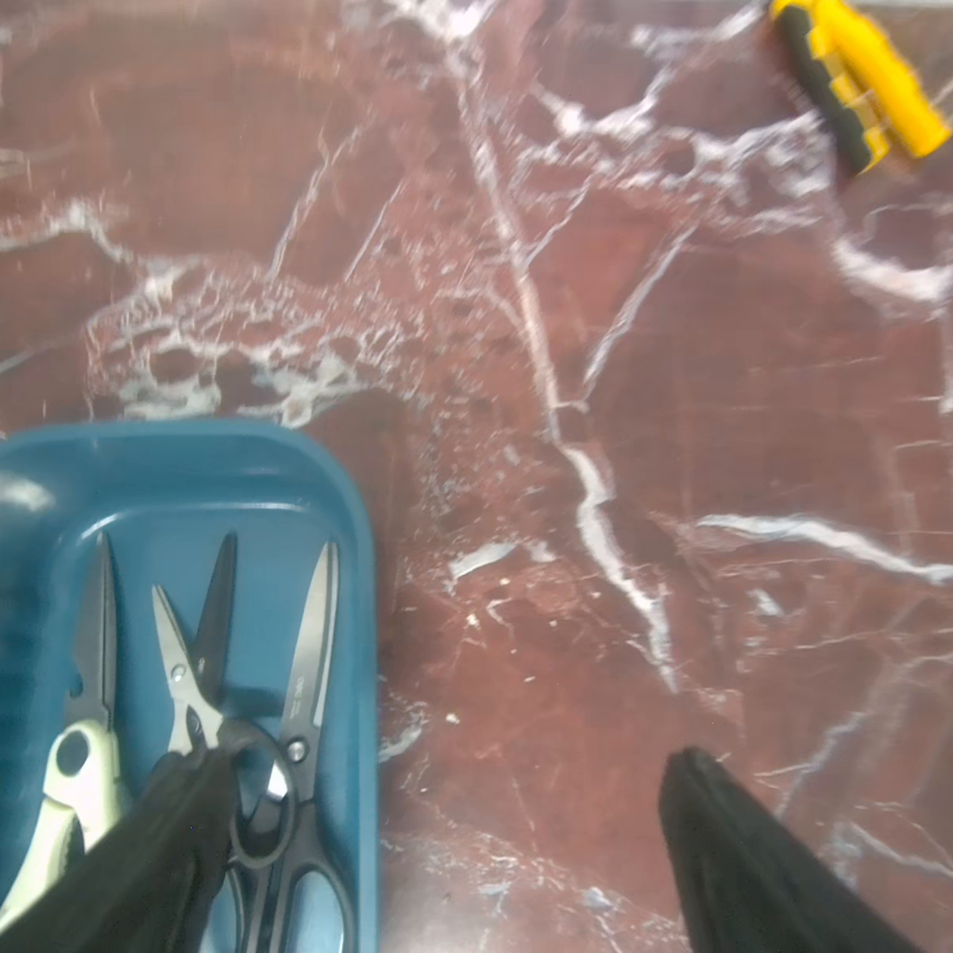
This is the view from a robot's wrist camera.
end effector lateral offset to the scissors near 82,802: 14.1 centimeters to the left
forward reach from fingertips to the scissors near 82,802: 6.8 centimeters
